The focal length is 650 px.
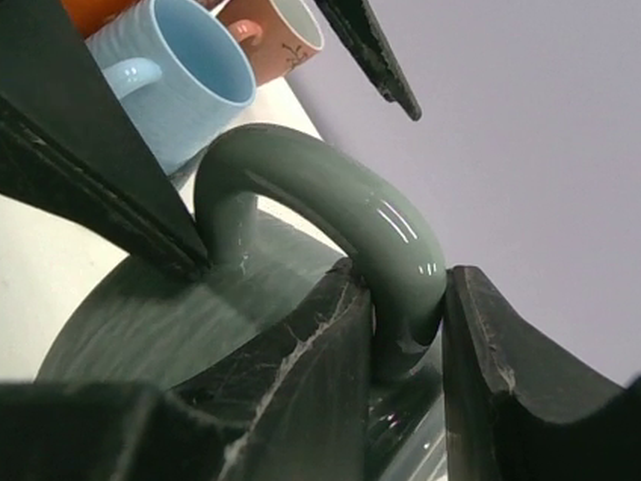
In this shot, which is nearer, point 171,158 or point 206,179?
point 206,179

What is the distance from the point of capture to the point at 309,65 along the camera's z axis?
2.468 ft

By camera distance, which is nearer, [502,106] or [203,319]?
[203,319]

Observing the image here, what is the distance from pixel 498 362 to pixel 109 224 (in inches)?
3.46

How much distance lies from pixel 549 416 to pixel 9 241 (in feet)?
1.132

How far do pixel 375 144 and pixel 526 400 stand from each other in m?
0.680

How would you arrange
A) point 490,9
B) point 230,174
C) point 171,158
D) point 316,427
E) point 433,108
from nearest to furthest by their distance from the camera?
point 316,427, point 230,174, point 171,158, point 490,9, point 433,108

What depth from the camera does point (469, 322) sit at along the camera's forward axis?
0.105 metres

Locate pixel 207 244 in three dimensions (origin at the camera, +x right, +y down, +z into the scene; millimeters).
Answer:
(-25, 1, 155)

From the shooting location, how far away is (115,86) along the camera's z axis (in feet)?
1.206

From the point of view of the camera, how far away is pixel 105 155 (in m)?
0.142

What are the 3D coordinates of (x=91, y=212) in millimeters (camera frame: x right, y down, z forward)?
(-45, -6, 139)

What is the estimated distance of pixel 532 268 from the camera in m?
0.689

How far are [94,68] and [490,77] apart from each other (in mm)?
570

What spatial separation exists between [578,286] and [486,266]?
102 mm

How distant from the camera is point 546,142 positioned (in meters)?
0.656

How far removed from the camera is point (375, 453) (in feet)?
0.447

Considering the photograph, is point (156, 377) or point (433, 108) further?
point (433, 108)

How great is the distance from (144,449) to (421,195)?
27.61 inches

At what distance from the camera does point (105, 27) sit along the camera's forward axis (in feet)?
1.380

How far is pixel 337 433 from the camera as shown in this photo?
0.317 ft

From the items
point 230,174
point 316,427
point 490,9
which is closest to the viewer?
point 316,427

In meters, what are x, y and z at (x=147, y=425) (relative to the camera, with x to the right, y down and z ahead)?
(-0.009, 0.010, 0.039)
